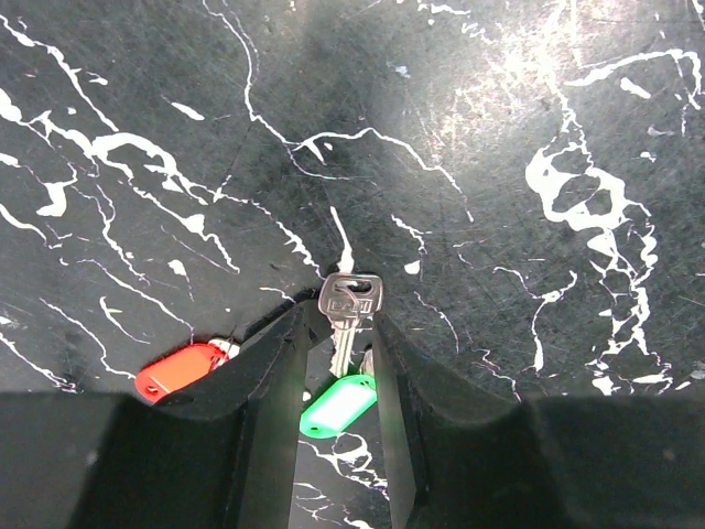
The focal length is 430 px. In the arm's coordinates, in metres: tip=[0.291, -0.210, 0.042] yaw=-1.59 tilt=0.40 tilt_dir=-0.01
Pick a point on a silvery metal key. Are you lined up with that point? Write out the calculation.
Silvery metal key: pixel (350, 297)
Where the gripper would land: (339, 294)
Gap right in the picture ≈ 0.004 m
Gap up in the picture ≈ -0.001 m
Picture right, in the arm's axes = (cos(yaw), sin(yaw)) = (cos(-1.59), sin(-1.59)) = (-0.019, -1.000)
Picture up, in the arm's axes = (-sin(yaw), cos(yaw)) = (1.000, -0.019)
Move = gap right × picture right + gap up × picture up = 0.004 × (-0.019, -1.000) + (-0.001) × (1.000, -0.019) = (-0.001, -0.004) m
Target = tip + move = (0.291, -0.210) + (-0.001, -0.004) = (0.290, -0.214) m
Length of the move = √((-0.001)² + (-0.004)²) = 0.004 m
Lined up (within 0.02 m)? 0.004 < 0.02, so yes
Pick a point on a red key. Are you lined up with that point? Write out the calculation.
Red key: pixel (192, 363)
Where the gripper would land: (339, 294)
Gap right in the picture ≈ -0.063 m
Gap up in the picture ≈ -0.036 m
Picture right, in the arm's axes = (cos(yaw), sin(yaw)) = (cos(-1.59), sin(-1.59)) = (-0.019, -1.000)
Picture up, in the arm's axes = (-sin(yaw), cos(yaw)) = (1.000, -0.019)
Move = gap right × picture right + gap up × picture up = -0.063 × (-0.019, -1.000) + (-0.036) × (1.000, -0.019) = (-0.035, 0.064) m
Target = tip + move = (0.291, -0.210) + (-0.035, 0.064) = (0.256, -0.146) m
Length of the move = √((-0.035)² + 0.064²) = 0.073 m
Lined up (within 0.02 m)? 0.073 ≥ 0.02, so no
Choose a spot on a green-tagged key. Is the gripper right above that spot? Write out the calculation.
Green-tagged key: pixel (350, 396)
Where the gripper would land: (339, 294)
Gap right in the picture ≈ 0.005 m
Gap up in the picture ≈ -0.056 m
Picture right, in the arm's axes = (cos(yaw), sin(yaw)) = (cos(-1.59), sin(-1.59)) = (-0.019, -1.000)
Picture up, in the arm's axes = (-sin(yaw), cos(yaw)) = (1.000, -0.019)
Move = gap right × picture right + gap up × picture up = 0.005 × (-0.019, -1.000) + (-0.056) × (1.000, -0.019) = (-0.056, -0.004) m
Target = tip + move = (0.291, -0.210) + (-0.056, -0.004) = (0.235, -0.214) m
Length of the move = √((-0.056)² + (-0.004)²) = 0.056 m
Lined up (within 0.02 m)? 0.056 ≥ 0.02, so no
